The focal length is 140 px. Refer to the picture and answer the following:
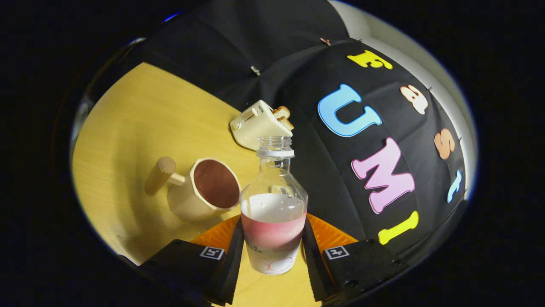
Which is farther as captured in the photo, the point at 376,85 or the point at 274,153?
the point at 376,85

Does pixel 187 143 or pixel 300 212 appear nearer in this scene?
pixel 300 212

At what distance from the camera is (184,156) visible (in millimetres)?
256

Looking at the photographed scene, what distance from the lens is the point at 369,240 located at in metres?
0.062

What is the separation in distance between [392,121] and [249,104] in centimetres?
91.1

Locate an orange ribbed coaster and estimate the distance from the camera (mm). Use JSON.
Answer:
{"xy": [327, 234], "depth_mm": 88}

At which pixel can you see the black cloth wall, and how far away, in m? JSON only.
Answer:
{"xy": [323, 179], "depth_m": 0.639}

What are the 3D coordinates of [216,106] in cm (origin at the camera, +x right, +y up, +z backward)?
(-26.7, 26.8, -54.0)

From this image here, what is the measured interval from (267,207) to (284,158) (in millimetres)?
42

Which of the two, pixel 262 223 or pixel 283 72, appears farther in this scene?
pixel 283 72

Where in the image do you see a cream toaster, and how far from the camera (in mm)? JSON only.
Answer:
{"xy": [257, 124], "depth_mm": 432}

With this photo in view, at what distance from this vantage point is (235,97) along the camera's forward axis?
905 mm

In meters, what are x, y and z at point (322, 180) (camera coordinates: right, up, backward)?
(0.221, -0.119, -0.641)

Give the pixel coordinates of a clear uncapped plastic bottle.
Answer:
(273, 204)

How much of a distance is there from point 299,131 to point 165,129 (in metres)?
0.617

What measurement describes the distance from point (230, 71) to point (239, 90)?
7.52 inches

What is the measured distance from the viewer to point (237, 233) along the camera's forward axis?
96mm

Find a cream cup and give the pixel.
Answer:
(208, 190)

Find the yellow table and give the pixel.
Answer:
(140,124)

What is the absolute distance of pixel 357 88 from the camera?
616 millimetres

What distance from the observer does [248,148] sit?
1.668 ft

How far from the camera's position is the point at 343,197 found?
0.590 m

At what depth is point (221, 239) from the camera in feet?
0.270
